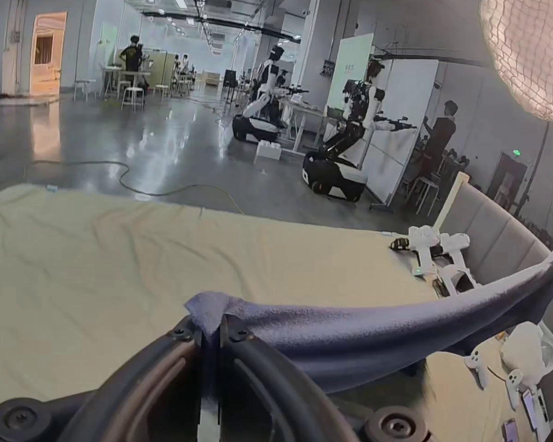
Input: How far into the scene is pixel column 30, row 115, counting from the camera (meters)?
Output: 2.668
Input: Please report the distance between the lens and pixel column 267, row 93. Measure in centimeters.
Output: 352.2
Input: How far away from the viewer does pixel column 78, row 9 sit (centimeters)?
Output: 339.2
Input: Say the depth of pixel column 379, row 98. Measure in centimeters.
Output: 226.2
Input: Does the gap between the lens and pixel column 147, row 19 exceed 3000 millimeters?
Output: Yes
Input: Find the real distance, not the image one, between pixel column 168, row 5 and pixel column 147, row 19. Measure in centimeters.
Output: 69.9
